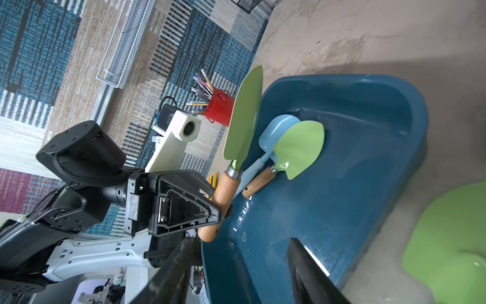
Is the pale green blade @ (297, 148) positioned less than 60 cm from the arm's fingertips? Write 1 for yes and 0 for no.
1
